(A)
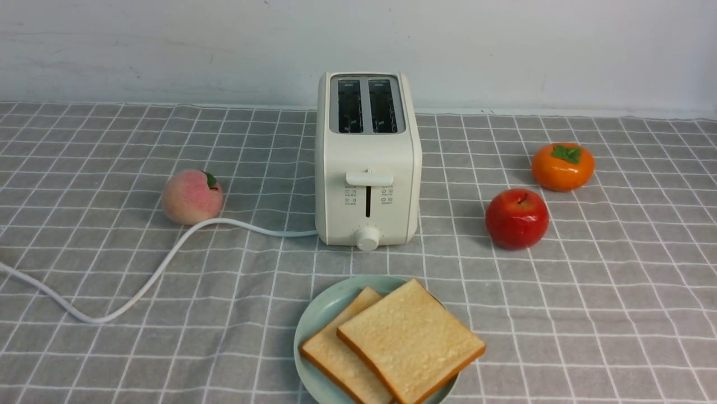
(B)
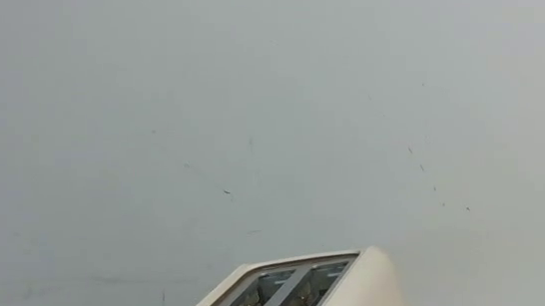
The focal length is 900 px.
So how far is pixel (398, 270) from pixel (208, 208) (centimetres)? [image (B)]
~20.2 centimeters
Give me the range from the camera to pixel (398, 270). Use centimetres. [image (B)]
~85.8 centimeters
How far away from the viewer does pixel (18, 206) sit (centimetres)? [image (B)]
~100.5 centimeters
